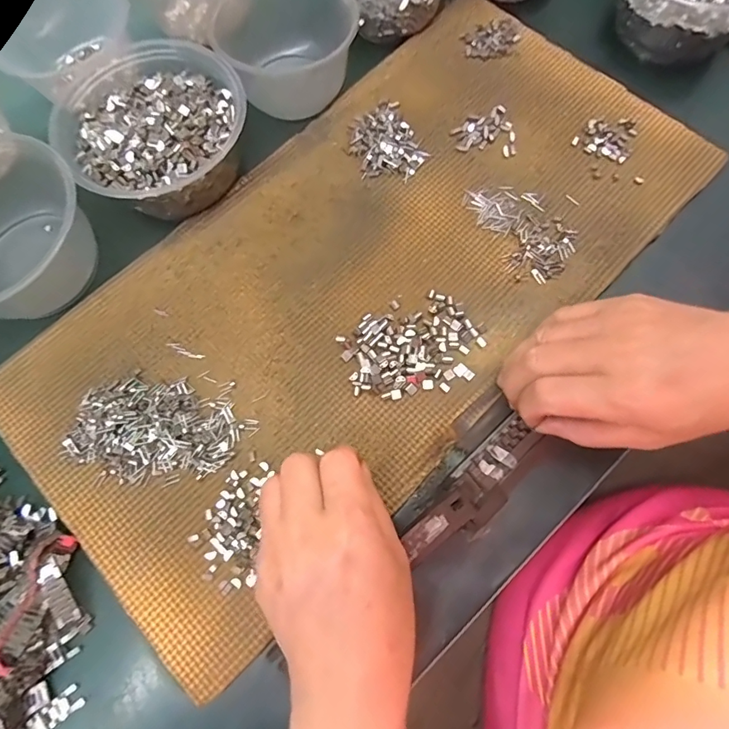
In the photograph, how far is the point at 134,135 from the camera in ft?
1.01

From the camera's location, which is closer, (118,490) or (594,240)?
(118,490)

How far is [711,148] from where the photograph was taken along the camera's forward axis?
0.34 m

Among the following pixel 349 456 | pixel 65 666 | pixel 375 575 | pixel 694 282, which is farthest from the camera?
pixel 694 282

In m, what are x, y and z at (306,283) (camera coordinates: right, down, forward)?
(-0.043, -0.060, 0.330)

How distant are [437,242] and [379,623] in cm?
25.4

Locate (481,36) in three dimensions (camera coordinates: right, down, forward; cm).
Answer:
(10.0, -28.0, 38.0)

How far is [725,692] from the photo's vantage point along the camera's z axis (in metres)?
0.18

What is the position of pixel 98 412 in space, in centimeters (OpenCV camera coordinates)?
(-17.8, 3.2, 29.8)

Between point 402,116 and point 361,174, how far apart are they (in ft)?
0.21

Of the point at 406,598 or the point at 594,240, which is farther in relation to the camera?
the point at 594,240

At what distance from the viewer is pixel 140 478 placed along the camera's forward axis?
0.29m

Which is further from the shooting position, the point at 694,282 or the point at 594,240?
the point at 694,282

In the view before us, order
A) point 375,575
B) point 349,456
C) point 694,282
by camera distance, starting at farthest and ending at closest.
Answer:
point 694,282, point 349,456, point 375,575

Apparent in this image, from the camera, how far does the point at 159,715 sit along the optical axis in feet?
0.87

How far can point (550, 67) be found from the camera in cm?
37.6

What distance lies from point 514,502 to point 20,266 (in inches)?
15.74

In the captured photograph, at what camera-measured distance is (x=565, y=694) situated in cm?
27.5

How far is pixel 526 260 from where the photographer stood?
32.5 centimetres

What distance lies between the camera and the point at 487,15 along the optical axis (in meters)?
0.39

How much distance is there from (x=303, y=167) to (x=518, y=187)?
17.1cm

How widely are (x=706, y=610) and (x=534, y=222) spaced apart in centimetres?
25.5

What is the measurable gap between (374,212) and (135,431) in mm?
233
